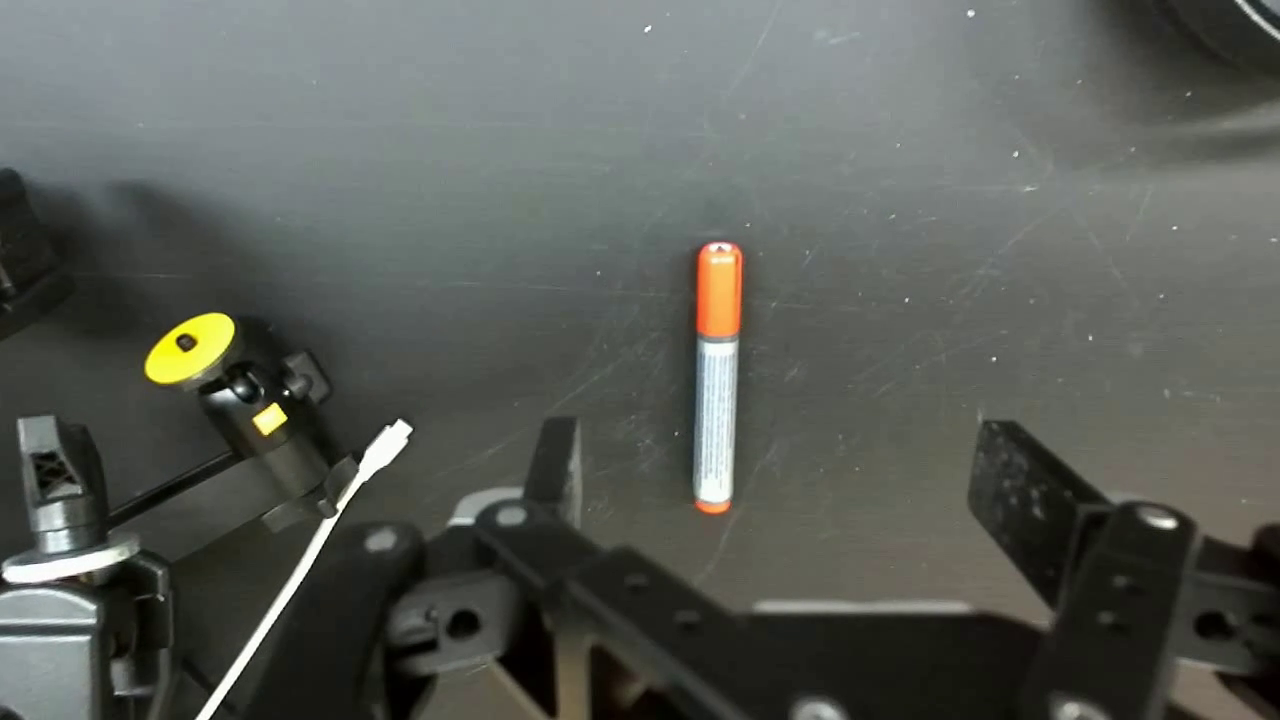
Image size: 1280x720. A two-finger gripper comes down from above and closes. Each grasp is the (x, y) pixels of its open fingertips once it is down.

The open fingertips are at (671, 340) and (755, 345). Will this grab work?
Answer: Yes

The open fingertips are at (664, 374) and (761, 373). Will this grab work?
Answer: Yes

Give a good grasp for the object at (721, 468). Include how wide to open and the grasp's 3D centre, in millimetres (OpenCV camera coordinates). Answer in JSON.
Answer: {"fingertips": [[671, 383], [754, 379]], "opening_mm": 38, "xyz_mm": [31, 8, 333]}

